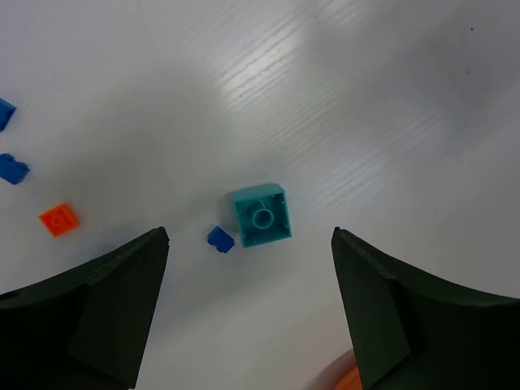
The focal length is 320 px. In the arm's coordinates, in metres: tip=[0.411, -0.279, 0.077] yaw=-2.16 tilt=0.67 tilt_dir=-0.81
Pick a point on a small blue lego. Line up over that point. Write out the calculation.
Small blue lego: pixel (219, 239)
Going straight down, the gripper lands at: (239, 211)
Offset right in the picture ≈ -0.012 m
Offset up in the picture ≈ -0.024 m
Picture right, in the arm's axes = (cos(yaw), sin(yaw)) = (cos(-2.16), sin(-2.16)) = (-0.556, -0.831)
Picture up, in the arm's axes = (-sin(yaw), cos(yaw)) = (0.831, -0.556)
Move = offset right × picture right + offset up × picture up = -0.012 × (-0.556, -0.831) + (-0.024) × (0.831, -0.556) = (-0.013, 0.023) m
Goal = tip + move = (0.411, -0.279) + (-0.013, 0.023) = (0.398, -0.256) m
Distance to move = √((-0.013)² + 0.023²) = 0.026 m
Lined up to begin with (within 0.02 m)? 0.026 ≥ 0.02, so no
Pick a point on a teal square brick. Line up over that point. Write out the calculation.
Teal square brick: pixel (261, 205)
Going straight down, the gripper lands at: (239, 211)
Offset right in the picture ≈ 0.013 m
Offset up in the picture ≈ 0.003 m
Picture right, in the arm's axes = (cos(yaw), sin(yaw)) = (cos(-2.16), sin(-2.16)) = (-0.556, -0.831)
Picture up, in the arm's axes = (-sin(yaw), cos(yaw)) = (0.831, -0.556)
Move = offset right × picture right + offset up × picture up = 0.013 × (-0.556, -0.831) + 0.003 × (0.831, -0.556) = (-0.005, -0.012) m
Goal = tip + move = (0.411, -0.279) + (-0.005, -0.012) = (0.406, -0.291) m
Distance to move = √((-0.005)² + (-0.012)²) = 0.013 m
Lined up to begin with (within 0.02 m)? 0.013 < 0.02, so yes
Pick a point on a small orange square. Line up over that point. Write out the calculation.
Small orange square: pixel (58, 219)
Going straight down, the gripper lands at: (239, 211)
Offset right in the picture ≈ -0.109 m
Offset up in the picture ≈ -0.004 m
Picture right, in the arm's axes = (cos(yaw), sin(yaw)) = (cos(-2.16), sin(-2.16)) = (-0.556, -0.831)
Picture up, in the arm's axes = (-sin(yaw), cos(yaw)) = (0.831, -0.556)
Move = offset right × picture right + offset up × picture up = -0.109 × (-0.556, -0.831) + (-0.004) × (0.831, -0.556) = (0.057, 0.093) m
Goal = tip + move = (0.411, -0.279) + (0.057, 0.093) = (0.468, -0.186) m
Distance to move = √(0.057² + 0.093²) = 0.109 m
Lined up to begin with (within 0.02 m)? 0.109 ≥ 0.02, so no
